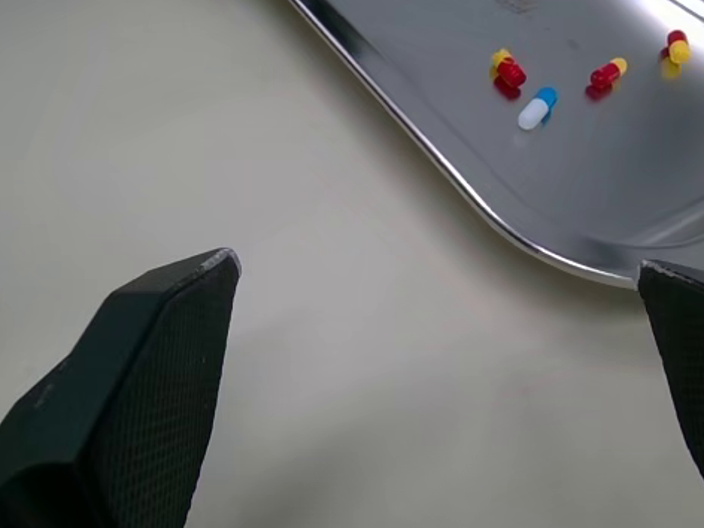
[request] Which one is more distant from the lens: point <166, 328> or point <396, 509>?
[reply] Point <396, 509>.
[request] Is point <79, 158> or is point <340, 8> the farther one from the camera?
[reply] Point <340, 8>.
[request] Give me the depth of point <308, 143>.
[reply] Roughly 19.1 centimeters.
[request] How far does point <531, 76> lie from the point of view of this shot?
[reply] Roughly 22.5 centimeters.
